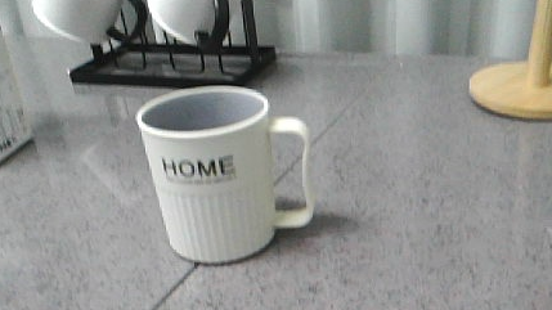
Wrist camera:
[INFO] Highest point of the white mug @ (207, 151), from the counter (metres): 0.096
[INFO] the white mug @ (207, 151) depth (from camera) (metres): 0.371
